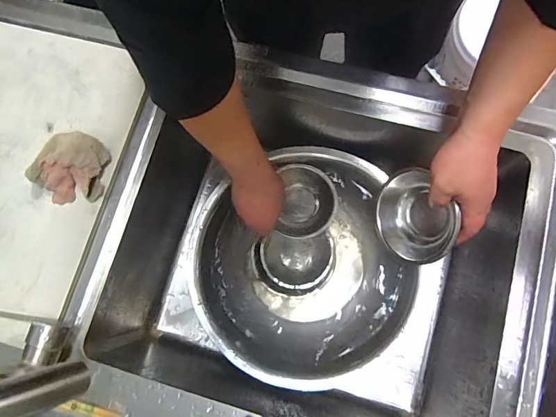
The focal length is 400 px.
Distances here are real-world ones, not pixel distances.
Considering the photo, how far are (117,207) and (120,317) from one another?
186 millimetres

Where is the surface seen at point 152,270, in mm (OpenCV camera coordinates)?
(-217, 108, 684)

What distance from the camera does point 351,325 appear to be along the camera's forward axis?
67.4 centimetres

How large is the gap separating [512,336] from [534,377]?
0.160 ft

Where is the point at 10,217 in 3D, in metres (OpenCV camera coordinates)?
(-0.363, 0.012, 0.536)

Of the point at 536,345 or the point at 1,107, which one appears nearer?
the point at 536,345

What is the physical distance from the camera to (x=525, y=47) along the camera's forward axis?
39.2cm

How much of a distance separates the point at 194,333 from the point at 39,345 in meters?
0.32

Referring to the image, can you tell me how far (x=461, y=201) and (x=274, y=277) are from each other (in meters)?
0.35

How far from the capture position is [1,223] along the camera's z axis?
0.53m

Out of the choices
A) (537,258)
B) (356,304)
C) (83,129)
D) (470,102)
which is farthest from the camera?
(356,304)

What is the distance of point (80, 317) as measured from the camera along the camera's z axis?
1.664 ft

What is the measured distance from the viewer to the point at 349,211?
2.268 feet

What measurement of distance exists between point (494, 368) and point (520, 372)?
2.8cm

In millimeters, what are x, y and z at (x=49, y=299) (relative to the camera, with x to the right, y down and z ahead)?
(-295, 117, 510)

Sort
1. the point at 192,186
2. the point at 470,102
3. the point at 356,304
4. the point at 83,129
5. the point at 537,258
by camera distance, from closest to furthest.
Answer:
the point at 470,102 → the point at 537,258 → the point at 83,129 → the point at 356,304 → the point at 192,186

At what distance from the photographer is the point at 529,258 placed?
0.49 metres

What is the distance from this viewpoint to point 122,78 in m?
0.55

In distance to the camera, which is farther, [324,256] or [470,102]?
[324,256]

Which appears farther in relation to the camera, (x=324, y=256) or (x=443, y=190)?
(x=324, y=256)

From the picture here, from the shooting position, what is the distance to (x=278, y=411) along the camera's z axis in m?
0.47

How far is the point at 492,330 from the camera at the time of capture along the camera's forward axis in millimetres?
504

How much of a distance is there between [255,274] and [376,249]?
216mm
